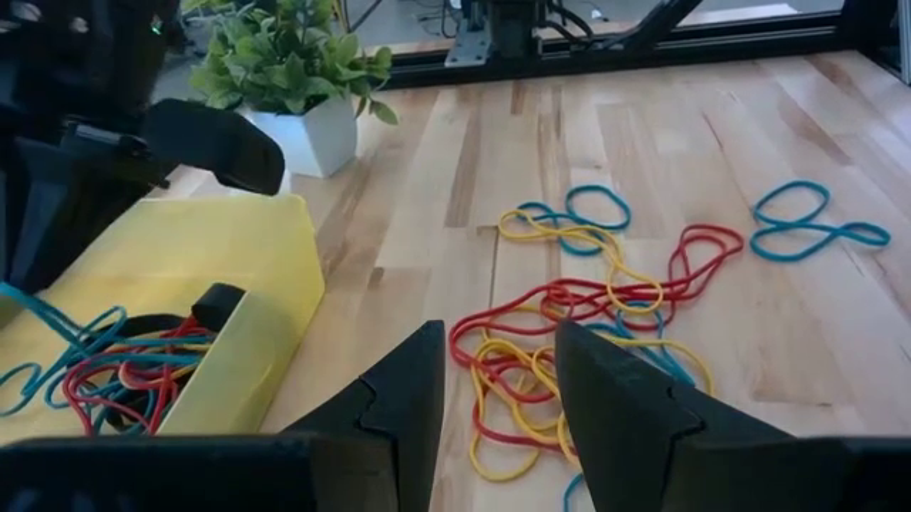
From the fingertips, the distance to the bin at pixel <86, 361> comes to 27.9 cm.
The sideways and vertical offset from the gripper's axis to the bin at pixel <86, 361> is 22.8 cm left and 9.1 cm down.
